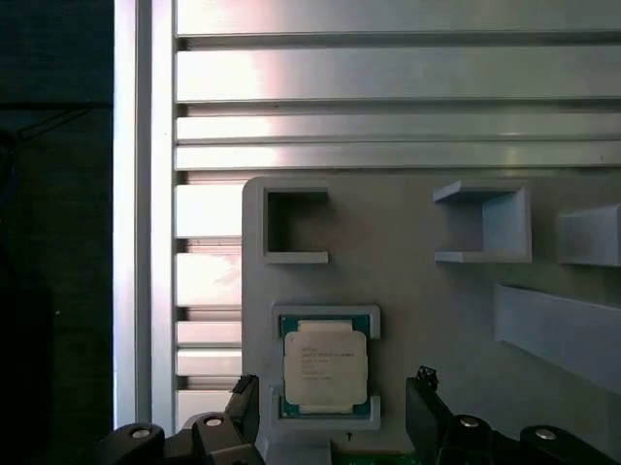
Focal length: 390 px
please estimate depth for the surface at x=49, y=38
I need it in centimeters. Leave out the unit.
109.3
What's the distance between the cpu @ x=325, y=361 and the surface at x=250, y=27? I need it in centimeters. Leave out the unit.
19.5
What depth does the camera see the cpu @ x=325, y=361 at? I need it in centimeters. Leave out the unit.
19.8
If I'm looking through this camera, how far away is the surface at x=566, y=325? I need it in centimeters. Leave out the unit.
15.6
